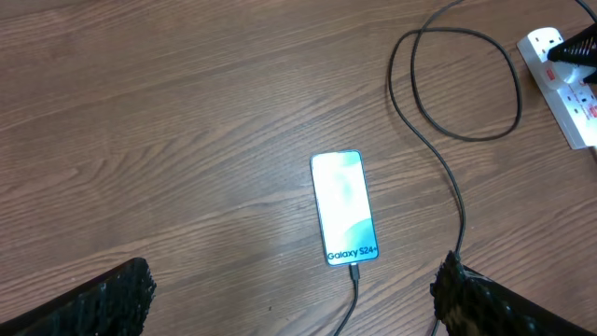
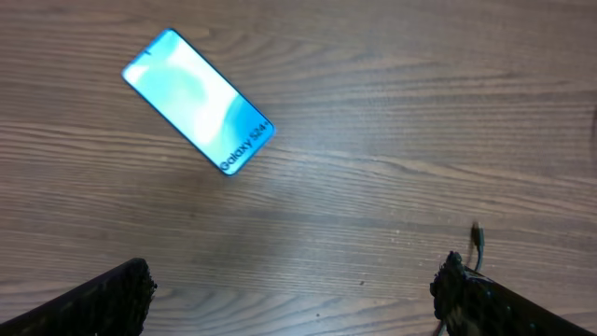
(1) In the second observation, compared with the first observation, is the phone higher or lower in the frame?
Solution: higher
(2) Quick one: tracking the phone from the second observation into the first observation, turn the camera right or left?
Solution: right
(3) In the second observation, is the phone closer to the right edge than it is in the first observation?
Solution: no
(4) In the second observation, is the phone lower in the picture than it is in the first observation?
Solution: no
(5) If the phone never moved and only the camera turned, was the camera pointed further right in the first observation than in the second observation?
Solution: no
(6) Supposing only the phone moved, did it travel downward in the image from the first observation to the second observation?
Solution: no
